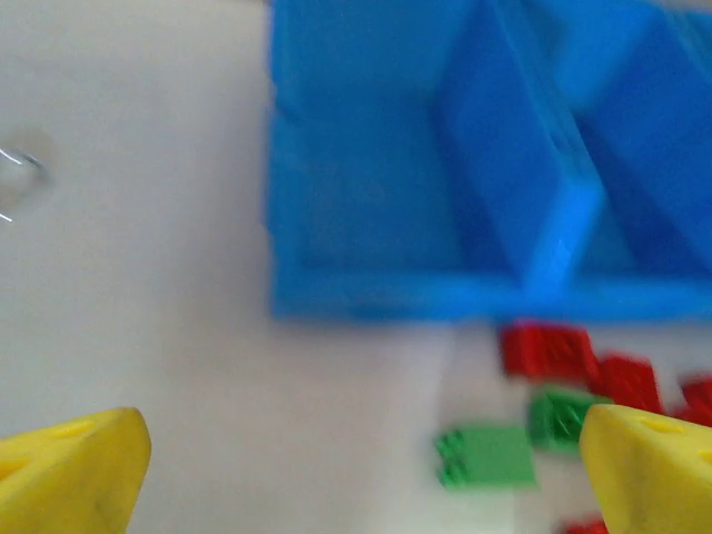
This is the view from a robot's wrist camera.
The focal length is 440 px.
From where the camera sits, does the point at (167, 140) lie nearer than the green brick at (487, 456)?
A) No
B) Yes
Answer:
A) No
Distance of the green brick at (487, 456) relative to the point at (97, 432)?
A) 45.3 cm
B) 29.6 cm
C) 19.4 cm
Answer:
C) 19.4 cm
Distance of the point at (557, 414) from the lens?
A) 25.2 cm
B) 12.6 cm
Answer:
A) 25.2 cm
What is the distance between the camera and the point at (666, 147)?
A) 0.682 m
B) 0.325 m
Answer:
B) 0.325 m
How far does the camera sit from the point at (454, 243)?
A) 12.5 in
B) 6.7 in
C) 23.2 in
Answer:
A) 12.5 in
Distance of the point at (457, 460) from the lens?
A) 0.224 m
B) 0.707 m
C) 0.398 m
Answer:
A) 0.224 m
